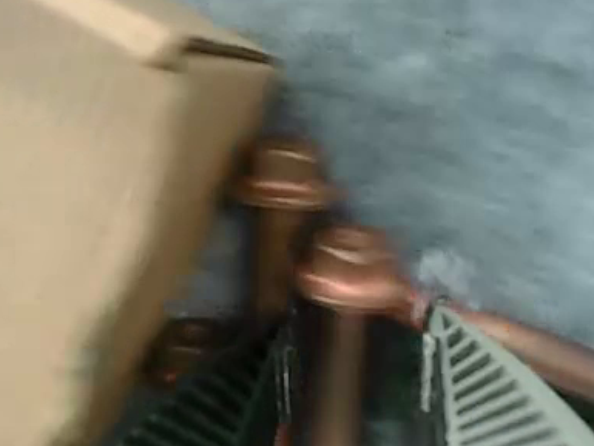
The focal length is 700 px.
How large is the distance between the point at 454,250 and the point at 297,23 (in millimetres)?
52

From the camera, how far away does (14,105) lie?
143mm

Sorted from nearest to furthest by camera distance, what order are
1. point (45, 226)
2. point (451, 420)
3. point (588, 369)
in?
point (451, 420) → point (588, 369) → point (45, 226)

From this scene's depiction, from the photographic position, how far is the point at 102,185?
14.2 centimetres

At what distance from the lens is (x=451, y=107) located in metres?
0.126

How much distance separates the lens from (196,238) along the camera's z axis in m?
0.131

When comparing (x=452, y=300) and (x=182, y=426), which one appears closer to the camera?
(x=182, y=426)

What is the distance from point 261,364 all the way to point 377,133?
0.048 meters

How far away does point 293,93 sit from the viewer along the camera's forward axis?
0.132 meters

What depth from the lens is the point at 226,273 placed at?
0.142 metres

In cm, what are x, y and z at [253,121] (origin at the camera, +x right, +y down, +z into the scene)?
(-0.8, -1.9, 12.8)

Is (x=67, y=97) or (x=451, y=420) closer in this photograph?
(x=451, y=420)

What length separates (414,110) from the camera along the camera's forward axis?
0.128m

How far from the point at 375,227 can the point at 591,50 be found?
5.0 cm

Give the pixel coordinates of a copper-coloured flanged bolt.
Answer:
(338, 440)

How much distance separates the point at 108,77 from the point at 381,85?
2.08 inches

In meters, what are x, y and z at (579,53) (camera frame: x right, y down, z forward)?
(0.049, -0.030, 0.120)

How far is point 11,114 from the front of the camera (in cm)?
14.3
